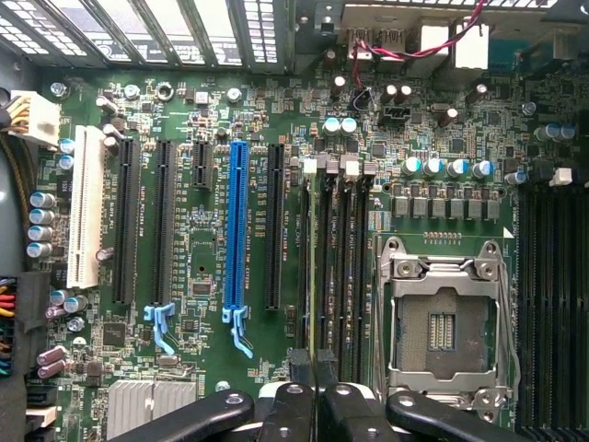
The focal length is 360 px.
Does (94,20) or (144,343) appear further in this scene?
(144,343)

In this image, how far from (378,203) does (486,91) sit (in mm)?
85

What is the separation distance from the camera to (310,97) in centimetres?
20.9

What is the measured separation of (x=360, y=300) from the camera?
202mm

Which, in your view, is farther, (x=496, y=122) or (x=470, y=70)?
(x=496, y=122)

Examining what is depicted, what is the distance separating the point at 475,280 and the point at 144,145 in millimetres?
201

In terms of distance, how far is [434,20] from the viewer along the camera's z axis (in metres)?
0.181

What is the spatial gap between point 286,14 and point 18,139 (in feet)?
0.508

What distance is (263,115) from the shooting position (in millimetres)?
208

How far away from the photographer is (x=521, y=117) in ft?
0.690

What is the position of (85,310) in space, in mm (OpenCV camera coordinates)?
(-117, 48, 202)

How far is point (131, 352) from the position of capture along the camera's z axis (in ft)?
0.659

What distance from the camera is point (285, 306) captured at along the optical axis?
0.204 meters

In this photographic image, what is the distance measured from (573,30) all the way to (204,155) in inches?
8.04

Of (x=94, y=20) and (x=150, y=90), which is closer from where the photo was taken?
(x=94, y=20)

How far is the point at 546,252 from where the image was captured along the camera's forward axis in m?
0.205

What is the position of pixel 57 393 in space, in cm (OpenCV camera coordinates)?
(-13.1, 9.4, 19.9)

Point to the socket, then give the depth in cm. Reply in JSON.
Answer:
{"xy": [447, 322], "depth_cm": 20.2}
